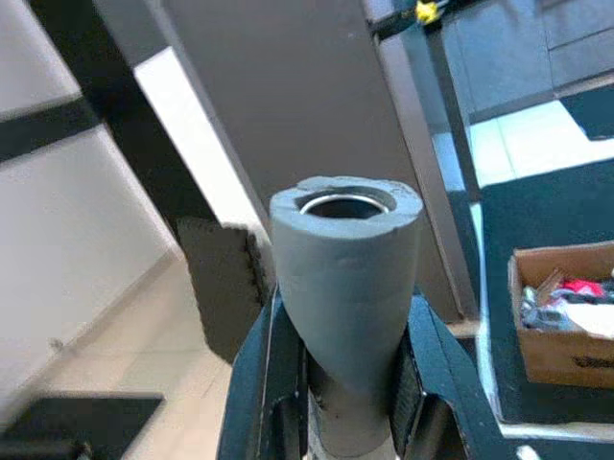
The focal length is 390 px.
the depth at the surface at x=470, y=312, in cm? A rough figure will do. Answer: 113 cm
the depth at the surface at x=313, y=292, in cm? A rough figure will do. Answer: 6 cm
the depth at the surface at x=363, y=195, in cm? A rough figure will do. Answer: 8 cm
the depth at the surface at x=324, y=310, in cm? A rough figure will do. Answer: 6 cm
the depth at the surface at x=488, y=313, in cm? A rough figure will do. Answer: 116 cm
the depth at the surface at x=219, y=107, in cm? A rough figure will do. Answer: 107 cm
